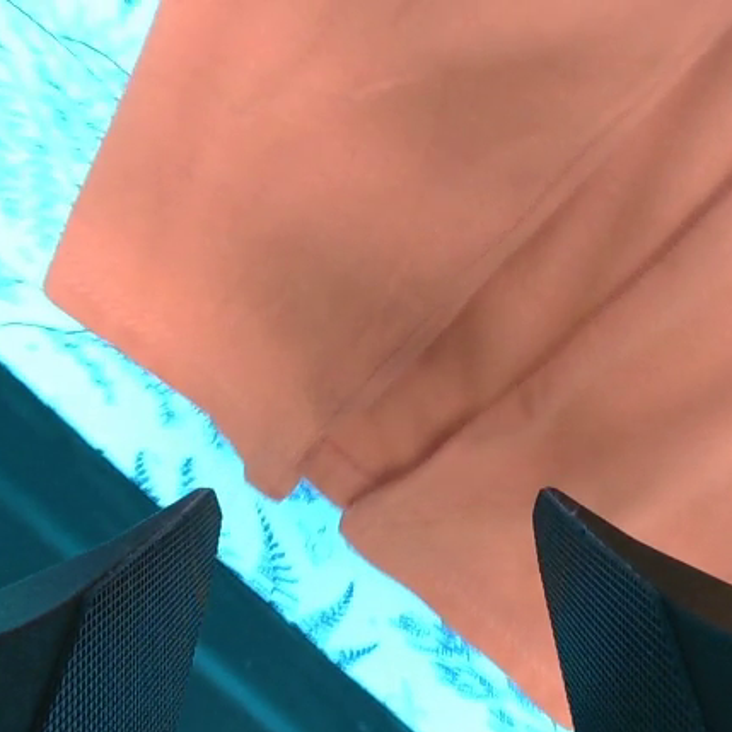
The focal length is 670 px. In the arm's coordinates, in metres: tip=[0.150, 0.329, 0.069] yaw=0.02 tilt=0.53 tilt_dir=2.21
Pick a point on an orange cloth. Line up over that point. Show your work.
Orange cloth: at (473, 255)
Going straight down, the gripper lands at: (436, 408)
Offset right in the picture ≈ 0.009 m
Offset up in the picture ≈ 0.045 m
Picture right, in the arm's axes = (cos(yaw), sin(yaw)) = (cos(0.02), sin(0.02)) = (1.000, 0.020)
Picture up, in the arm's axes = (-sin(yaw), cos(yaw)) = (-0.020, 1.000)
Move = offset right * picture right + offset up * picture up = 0.009 * (1.000, 0.020) + 0.045 * (-0.020, 1.000) = (0.008, 0.045) m
Goal = tip + move = (0.150, 0.329) + (0.008, 0.045) = (0.158, 0.374) m
Distance to move = sqrt(0.008^2 + 0.045^2) = 0.046 m
Already lined up (within 0.02 m)? 0.046 >= 0.02, so no
